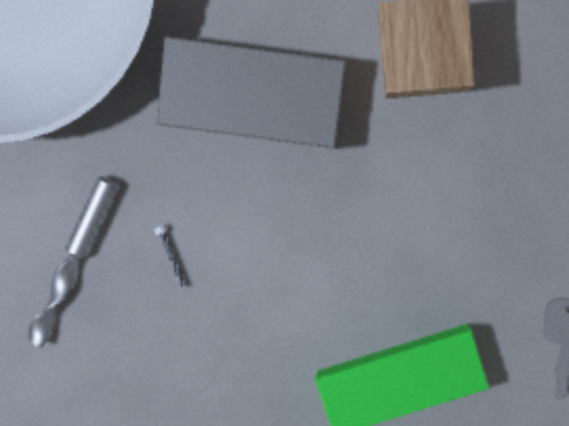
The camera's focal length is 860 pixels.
From where the picture was taken, the key at pixel 565,334 is about forty-one centimetres away.
The bolt at pixel 171,254 and the surface at 502,84 sit about eighteen centimetres from each other.
The distance separating the key at pixel 565,334 and the block at pixel 402,380 is roughly eight centimetres.
From where the picture was taken, the surface at 198,187 is about forty-three centimetres away.
Along the camera's viewing axis, the bolt at pixel 171,254 is forty-two centimetres out.
The surface at 427,64 and the surface at 40,17 sit about eighteen centimetres from each other.
